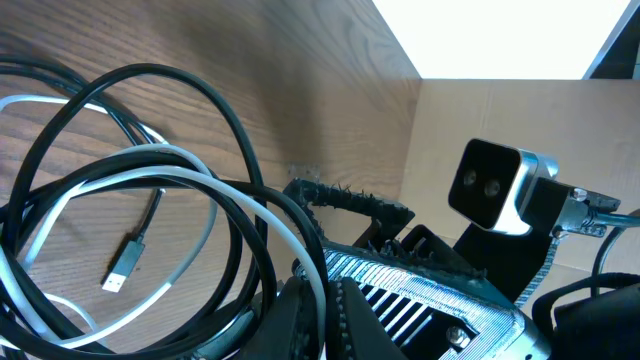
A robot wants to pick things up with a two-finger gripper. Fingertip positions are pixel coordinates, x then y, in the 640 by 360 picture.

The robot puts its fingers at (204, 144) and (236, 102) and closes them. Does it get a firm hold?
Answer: No

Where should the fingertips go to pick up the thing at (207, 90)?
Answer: [[142, 94], [152, 51]]

